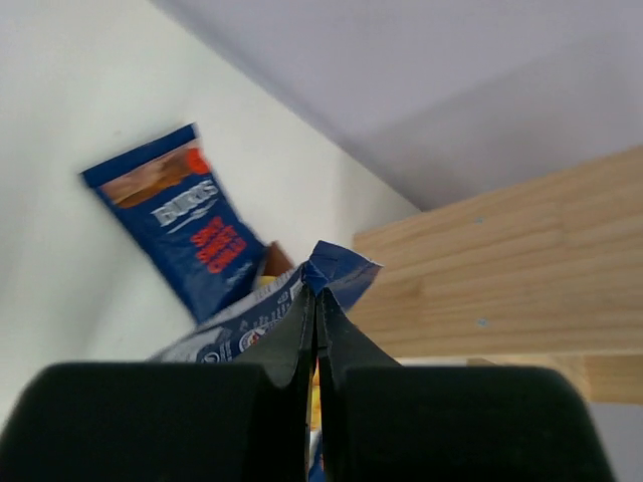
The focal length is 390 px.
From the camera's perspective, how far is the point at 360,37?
1.602ft

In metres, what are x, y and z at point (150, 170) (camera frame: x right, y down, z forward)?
(-0.176, -0.076, 0.397)

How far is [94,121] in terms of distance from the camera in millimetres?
386

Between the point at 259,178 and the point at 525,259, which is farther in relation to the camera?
the point at 259,178

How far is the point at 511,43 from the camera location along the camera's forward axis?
0.471m

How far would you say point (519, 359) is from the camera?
1.526ft

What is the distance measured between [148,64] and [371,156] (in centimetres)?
38.5

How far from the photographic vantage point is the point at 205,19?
49.3 centimetres

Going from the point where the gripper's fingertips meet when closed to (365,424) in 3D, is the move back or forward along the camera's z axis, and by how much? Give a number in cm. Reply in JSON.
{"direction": "back", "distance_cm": 11.7}

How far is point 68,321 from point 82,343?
2.2cm

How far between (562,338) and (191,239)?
37.7 centimetres

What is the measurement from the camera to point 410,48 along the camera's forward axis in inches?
19.46

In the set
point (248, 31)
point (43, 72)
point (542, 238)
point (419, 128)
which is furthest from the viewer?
point (419, 128)

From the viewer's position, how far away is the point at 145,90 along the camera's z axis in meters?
0.433

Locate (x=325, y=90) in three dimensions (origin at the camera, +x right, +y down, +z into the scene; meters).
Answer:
(0.003, -0.227, 0.575)

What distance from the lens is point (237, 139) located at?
20.16 inches

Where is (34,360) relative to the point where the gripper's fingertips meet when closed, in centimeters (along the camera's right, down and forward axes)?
(-22.9, 7.4, 16.1)

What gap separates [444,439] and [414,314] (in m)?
0.484

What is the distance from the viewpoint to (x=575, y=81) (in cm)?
50.9

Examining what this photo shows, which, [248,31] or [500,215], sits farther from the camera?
[248,31]

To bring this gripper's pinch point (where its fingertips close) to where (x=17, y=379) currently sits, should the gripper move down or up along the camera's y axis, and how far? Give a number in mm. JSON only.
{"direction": "down", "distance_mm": 85}

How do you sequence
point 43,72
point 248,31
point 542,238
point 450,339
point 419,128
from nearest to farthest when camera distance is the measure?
point 43,72
point 542,238
point 450,339
point 248,31
point 419,128

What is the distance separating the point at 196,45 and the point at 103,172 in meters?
0.231

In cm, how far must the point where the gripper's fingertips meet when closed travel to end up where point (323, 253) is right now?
1.6

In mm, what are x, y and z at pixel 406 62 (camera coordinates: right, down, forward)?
(110, -240, 513)

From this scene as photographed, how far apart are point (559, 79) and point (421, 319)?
363 mm

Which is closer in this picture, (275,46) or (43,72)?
(43,72)
